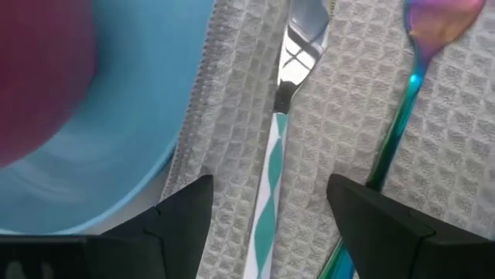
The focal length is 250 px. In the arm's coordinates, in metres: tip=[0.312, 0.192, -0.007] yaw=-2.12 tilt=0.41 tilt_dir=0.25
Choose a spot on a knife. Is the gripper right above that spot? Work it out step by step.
Knife: at (278, 132)
Spot straight below the gripper: (272, 183)
Offset right in the picture: about 0.003 m
Offset up in the picture: about 0.023 m
Picture right, in the arm's axes = (cos(yaw), sin(yaw)) = (cos(-2.12), sin(-2.12)) = (-0.522, -0.853)
Picture up, in the arm's axes = (-sin(yaw), cos(yaw)) = (0.853, -0.522)
Move = offset right * picture right + offset up * picture up = 0.003 * (-0.522, -0.853) + 0.023 * (0.853, -0.522) = (0.018, -0.015) m
Goal = tip + move = (0.312, 0.192) + (0.018, -0.015) = (0.330, 0.177) m
Distance to move = sqrt(0.018^2 + (-0.015)^2) = 0.023 m
Lined up (within 0.02 m)? 0.023 >= 0.02, so no
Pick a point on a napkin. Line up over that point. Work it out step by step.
Napkin: at (352, 132)
Spot straight below the gripper: (272, 183)
Offset right in the picture: about 0.032 m
Offset up in the picture: about 0.022 m
Picture right, in the arm's axes = (cos(yaw), sin(yaw)) = (cos(-2.12), sin(-2.12)) = (-0.522, -0.853)
Picture up, in the arm's axes = (-sin(yaw), cos(yaw)) = (0.853, -0.522)
Move = offset right * picture right + offset up * picture up = 0.032 * (-0.522, -0.853) + 0.022 * (0.853, -0.522) = (0.002, -0.039) m
Goal = tip + move = (0.312, 0.192) + (0.002, -0.039) = (0.314, 0.153) m
Distance to move = sqrt(0.002^2 + (-0.039)^2) = 0.039 m
Lined up before the move (within 0.02 m)? 0.039 >= 0.02, so no
